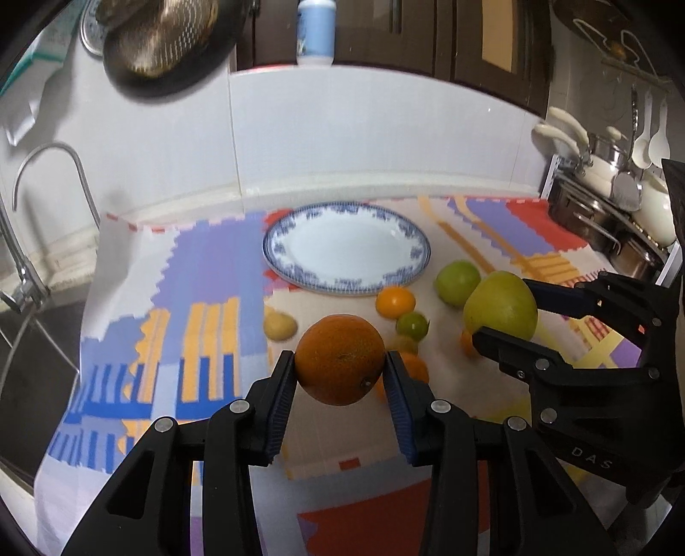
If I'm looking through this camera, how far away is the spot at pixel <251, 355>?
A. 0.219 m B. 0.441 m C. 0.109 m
A.
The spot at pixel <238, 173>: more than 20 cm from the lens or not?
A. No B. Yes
B.
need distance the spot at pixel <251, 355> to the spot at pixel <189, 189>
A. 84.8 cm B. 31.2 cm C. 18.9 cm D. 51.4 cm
B.
